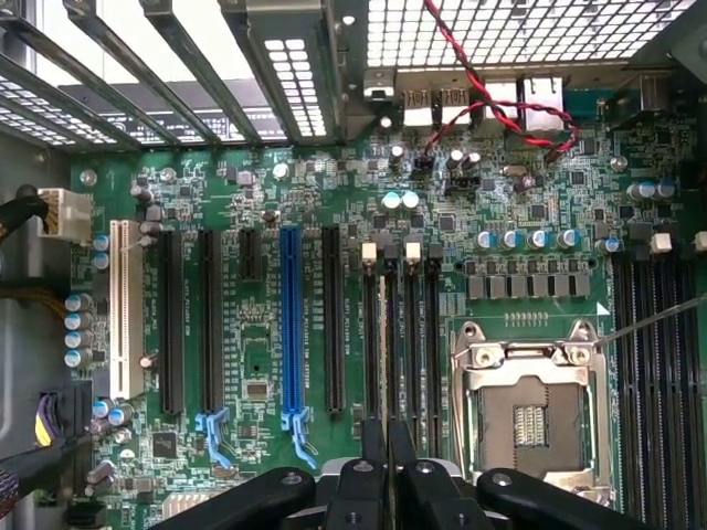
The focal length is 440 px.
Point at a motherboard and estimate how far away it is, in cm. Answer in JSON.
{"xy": [271, 298], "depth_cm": 22.2}
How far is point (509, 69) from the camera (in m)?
0.188
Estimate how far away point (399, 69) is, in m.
0.188
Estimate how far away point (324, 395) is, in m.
0.218
